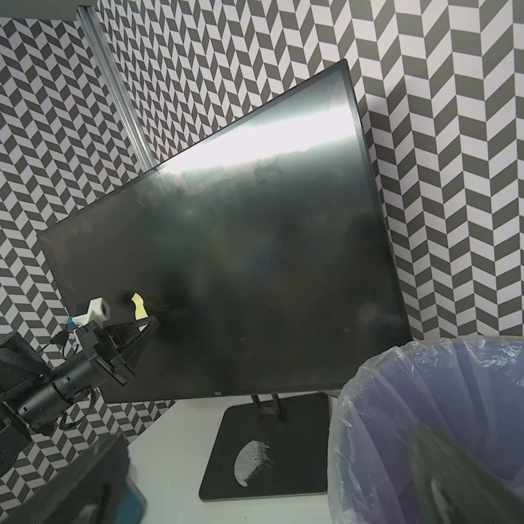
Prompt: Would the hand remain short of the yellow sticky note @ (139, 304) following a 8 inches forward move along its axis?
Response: Yes.

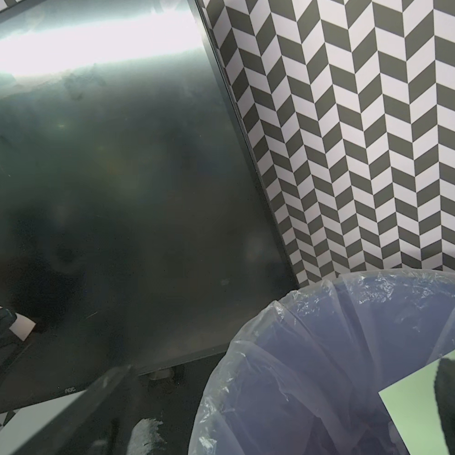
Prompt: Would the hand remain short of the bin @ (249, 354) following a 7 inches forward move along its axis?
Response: No.

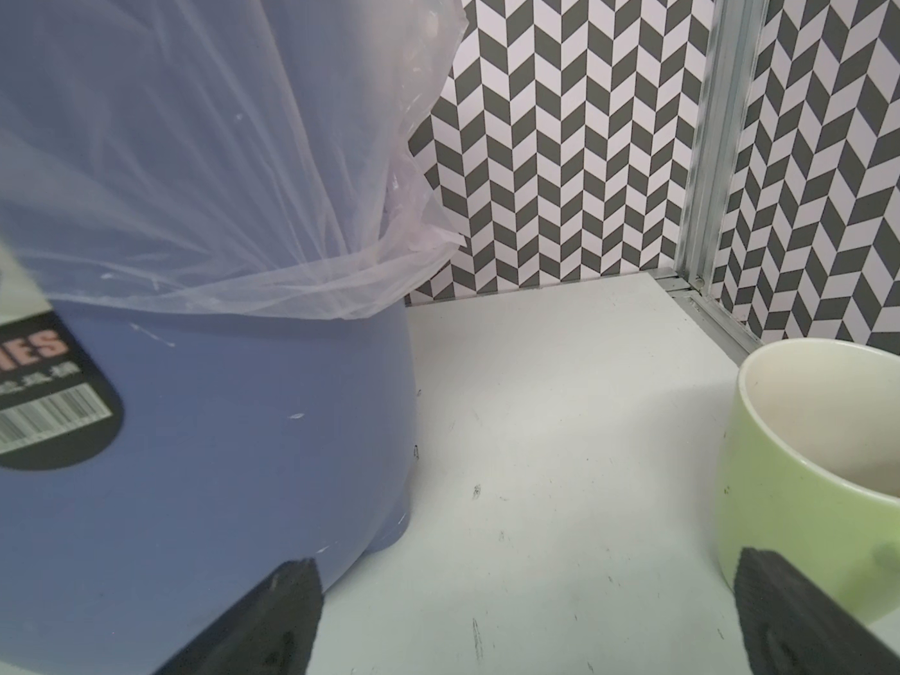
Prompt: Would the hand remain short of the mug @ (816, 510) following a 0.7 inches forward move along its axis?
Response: Yes.

